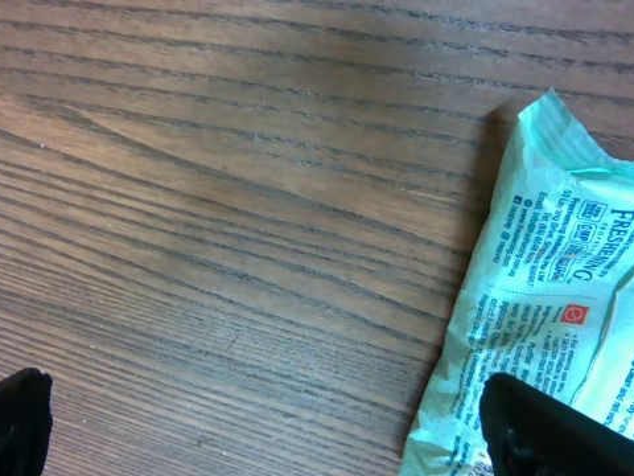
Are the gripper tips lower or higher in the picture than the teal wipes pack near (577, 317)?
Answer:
In the picture, the gripper tips appear lower than the teal wipes pack near (577, 317).
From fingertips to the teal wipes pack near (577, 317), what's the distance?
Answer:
Looks like 0.07m.
